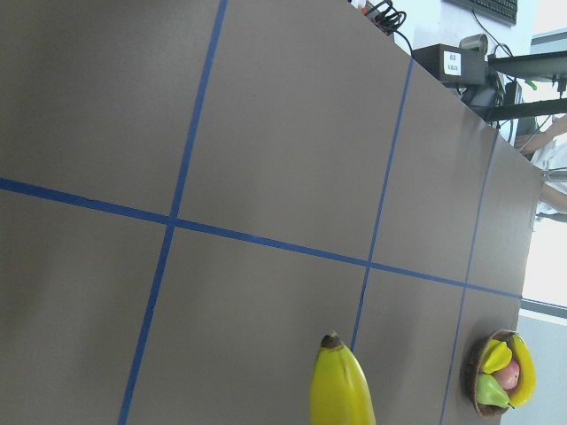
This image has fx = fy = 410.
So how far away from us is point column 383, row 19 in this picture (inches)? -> Estimated at 31.6 inches.
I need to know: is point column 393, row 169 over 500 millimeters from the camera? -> yes
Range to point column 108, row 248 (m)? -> Roughly 0.440 meters from the viewpoint.
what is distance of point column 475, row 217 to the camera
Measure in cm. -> Estimated at 100.8 centimeters.
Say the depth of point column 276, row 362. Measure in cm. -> Its depth is about 61.5 centimeters.
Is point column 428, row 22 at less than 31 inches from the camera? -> no
